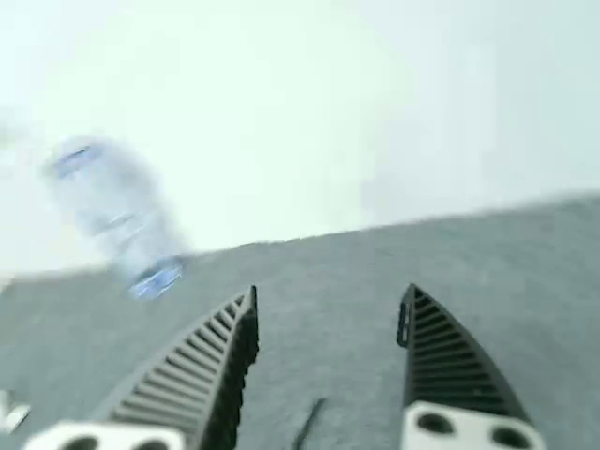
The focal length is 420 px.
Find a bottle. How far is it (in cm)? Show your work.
Pixel: (112, 211)
Edges: (64, 143), (178, 277)
Size in pixels = sqrt((178 - 64)^2 + (277 - 143)^2) = 176 px
Actual size: about 21.3 cm
Distance = focal length * actual size / size in pixels = 420 * 21.3 / 176 = 50.8 cm
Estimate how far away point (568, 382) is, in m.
0.399
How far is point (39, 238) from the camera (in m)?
0.580
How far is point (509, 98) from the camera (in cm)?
47.8
